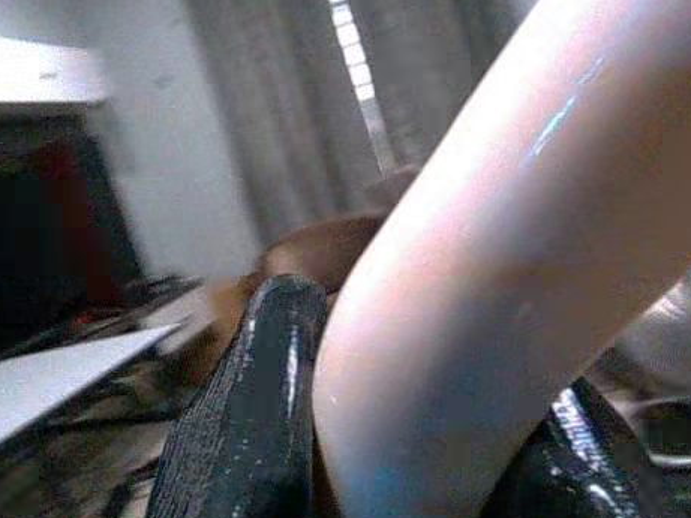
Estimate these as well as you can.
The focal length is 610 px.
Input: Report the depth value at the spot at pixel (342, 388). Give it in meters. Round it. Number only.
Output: 0.06
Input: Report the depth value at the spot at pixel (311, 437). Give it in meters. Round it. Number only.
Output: 0.06
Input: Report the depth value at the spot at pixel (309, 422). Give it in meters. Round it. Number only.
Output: 0.06
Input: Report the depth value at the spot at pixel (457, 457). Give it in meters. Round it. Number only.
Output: 0.06
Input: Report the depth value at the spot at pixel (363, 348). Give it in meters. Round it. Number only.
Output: 0.06
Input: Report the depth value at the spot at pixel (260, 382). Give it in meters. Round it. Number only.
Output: 0.06
